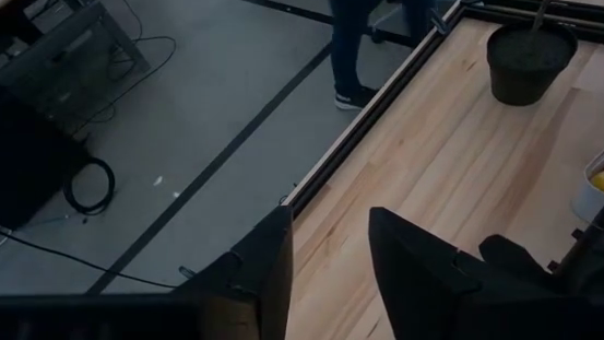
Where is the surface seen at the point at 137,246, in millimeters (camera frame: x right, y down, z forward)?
(-806, 373, 1722)

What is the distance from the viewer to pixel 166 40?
2.721 meters

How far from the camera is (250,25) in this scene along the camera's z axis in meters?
2.526

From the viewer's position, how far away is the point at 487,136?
59.5cm

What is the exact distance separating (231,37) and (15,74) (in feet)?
4.249

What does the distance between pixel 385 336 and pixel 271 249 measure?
18.26 inches

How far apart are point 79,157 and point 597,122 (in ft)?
7.818

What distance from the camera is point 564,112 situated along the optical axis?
1.912ft

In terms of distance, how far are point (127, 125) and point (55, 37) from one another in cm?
61.3

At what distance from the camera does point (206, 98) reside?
2.202 m

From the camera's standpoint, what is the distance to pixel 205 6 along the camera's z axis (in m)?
2.854

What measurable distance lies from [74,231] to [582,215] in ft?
7.045

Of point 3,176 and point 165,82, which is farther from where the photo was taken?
point 165,82

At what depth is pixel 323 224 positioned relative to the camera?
589mm

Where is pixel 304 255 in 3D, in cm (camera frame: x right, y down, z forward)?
(0.3, 13.6, 56.9)

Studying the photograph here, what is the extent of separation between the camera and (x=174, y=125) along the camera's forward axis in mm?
2139

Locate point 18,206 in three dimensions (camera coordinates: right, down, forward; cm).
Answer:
(-157.2, 20.0, 193.0)

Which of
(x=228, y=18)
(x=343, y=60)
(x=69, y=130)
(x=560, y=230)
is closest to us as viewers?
(x=560, y=230)

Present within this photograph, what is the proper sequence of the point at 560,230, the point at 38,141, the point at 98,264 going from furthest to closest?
the point at 38,141 → the point at 98,264 → the point at 560,230

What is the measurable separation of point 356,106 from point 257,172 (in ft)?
2.011

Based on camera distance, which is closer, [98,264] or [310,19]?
[98,264]

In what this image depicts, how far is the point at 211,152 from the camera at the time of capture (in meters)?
1.932

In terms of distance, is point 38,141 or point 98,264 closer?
point 98,264
